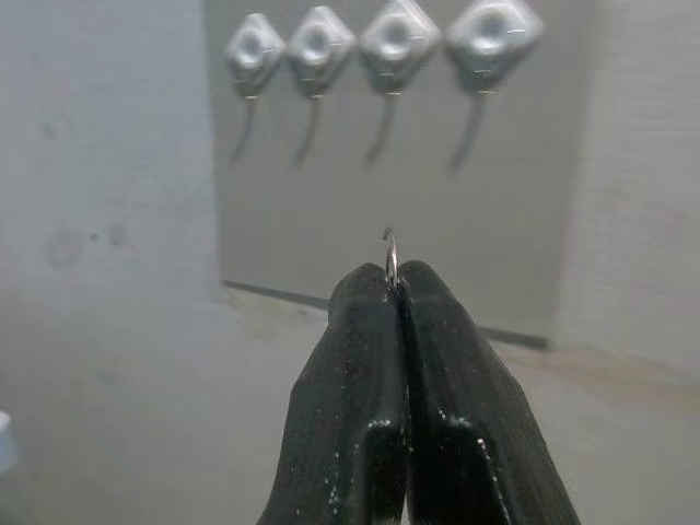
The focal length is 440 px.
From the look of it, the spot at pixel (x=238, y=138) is 36.0 centimetres from the camera.
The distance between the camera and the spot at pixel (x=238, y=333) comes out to 41.2 centimetres.
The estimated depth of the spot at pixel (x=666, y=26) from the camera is 23.2 centimetres.
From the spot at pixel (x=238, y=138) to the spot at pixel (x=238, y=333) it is 17.5 centimetres.
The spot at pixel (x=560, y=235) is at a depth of 27.5 centimetres.
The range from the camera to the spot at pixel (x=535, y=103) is 26.3 centimetres.
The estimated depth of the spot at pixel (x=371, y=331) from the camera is 6.9 centimetres.
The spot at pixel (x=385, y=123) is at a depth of 30.3 centimetres.
